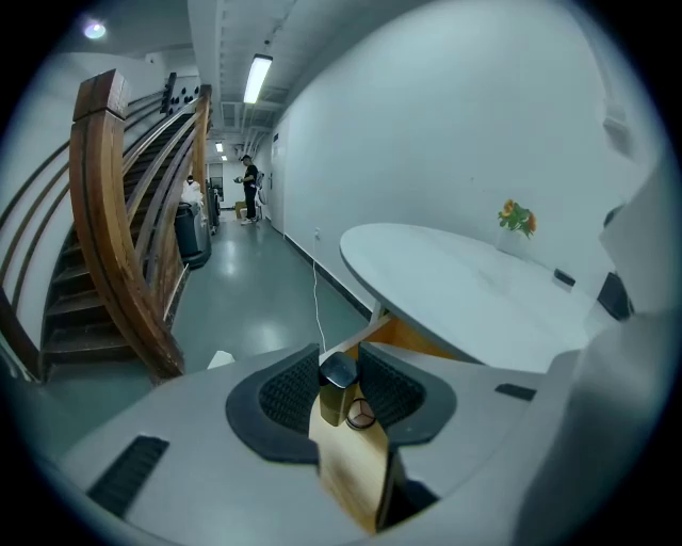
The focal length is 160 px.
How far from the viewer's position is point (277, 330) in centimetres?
97.0

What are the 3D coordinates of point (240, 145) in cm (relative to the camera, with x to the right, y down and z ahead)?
(-247.1, -311.7, 304.5)

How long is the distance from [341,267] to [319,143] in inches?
46.13

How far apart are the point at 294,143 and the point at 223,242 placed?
177.4cm

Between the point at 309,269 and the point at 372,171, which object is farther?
the point at 309,269

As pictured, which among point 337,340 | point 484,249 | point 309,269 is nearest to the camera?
point 484,249

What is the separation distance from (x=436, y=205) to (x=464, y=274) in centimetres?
57.3

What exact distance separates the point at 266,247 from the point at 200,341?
1.588m

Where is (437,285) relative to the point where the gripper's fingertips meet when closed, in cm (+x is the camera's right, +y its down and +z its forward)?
(8.7, -3.8, 3.1)

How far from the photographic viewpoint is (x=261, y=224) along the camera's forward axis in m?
3.278

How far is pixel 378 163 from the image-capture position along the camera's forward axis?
31.44 inches

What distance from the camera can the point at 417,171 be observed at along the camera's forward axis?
2.071 ft

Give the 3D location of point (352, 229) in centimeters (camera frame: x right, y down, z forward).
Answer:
(2.5, -7.7, 30.3)

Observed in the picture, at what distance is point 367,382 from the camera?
0.086 metres

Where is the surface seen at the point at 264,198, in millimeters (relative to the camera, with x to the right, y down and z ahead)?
(-1707, -1634, 3333)

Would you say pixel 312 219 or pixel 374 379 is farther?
pixel 312 219

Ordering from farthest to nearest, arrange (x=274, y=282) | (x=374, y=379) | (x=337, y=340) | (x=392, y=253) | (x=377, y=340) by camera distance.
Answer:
1. (x=274, y=282)
2. (x=337, y=340)
3. (x=377, y=340)
4. (x=392, y=253)
5. (x=374, y=379)

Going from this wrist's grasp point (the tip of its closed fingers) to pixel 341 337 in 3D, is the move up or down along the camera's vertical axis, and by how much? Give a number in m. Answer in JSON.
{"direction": "down", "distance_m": 0.382}

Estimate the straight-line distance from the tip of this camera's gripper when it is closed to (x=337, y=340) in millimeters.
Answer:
937

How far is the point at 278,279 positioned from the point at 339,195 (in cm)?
94.3

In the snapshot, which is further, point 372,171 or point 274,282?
point 274,282

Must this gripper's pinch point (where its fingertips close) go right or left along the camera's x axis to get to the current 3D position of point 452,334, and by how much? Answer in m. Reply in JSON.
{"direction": "right", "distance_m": 0.064}

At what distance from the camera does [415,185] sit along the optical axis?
659 millimetres

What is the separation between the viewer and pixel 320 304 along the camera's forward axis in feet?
4.110

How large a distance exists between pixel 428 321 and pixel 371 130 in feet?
3.654

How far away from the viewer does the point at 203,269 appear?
144.8 cm

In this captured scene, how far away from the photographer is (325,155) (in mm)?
1211
